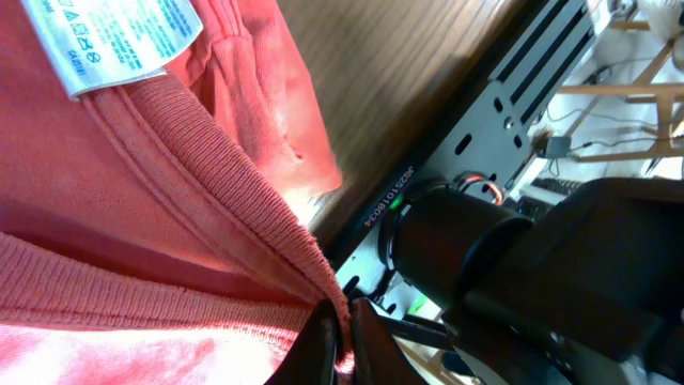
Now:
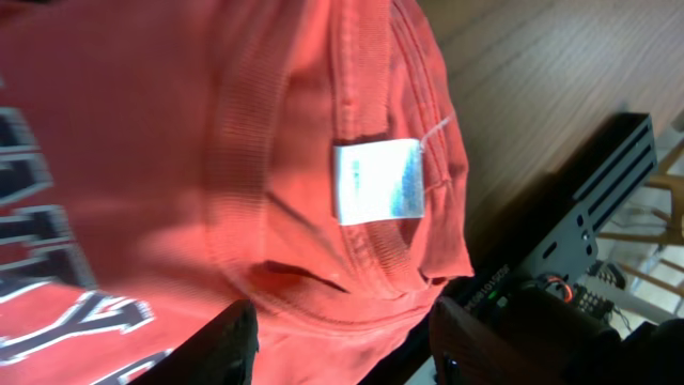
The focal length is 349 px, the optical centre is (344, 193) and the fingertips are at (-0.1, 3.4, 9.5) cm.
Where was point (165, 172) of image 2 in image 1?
out of view
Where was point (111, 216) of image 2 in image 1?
out of view
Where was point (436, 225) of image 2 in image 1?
[234, 100]
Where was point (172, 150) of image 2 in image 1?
out of view
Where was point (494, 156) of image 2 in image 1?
[379, 37]
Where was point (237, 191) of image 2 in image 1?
out of view
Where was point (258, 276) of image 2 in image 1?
out of view
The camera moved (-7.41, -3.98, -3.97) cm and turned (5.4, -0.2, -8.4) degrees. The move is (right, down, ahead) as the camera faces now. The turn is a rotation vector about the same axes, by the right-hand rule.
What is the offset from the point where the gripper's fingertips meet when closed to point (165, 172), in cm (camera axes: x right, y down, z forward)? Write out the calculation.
Same point in image 1: out of view, so can't triangulate
Estimated depth ≈ 12.3 cm
Right of the camera = (x - centre x) · depth / focal length = (165 - 344) · 12.3 / 349 = -6.3 cm
Down from the camera = (y - centre y) · depth / focal length = (172 - 193) · 12.3 / 349 = -0.7 cm
From the fingertips = (right, down, depth) - fingertips = (-6.3, -0.7, 12.3) - (-0.1, 3.4, 9.5) = (-6.2, -4.1, 2.8) cm
Between the fingers? no
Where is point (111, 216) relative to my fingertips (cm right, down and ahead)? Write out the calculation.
Same point in image 1: out of view, so can't triangulate
Estimated depth ≈ 11.7 cm
Right of the camera = (x - centre x) · depth / focal length = (111 - 344) · 11.7 / 349 = -7.8 cm
Down from the camera = (y - centre y) · depth / focal length = (216 - 193) · 11.7 / 349 = 0.8 cm
From the fingertips = (right, down, depth) - fingertips = (-7.8, 0.8, 11.7) - (-0.1, 3.4, 9.5) = (-7.7, -2.6, 2.2) cm
Between the fingers? no
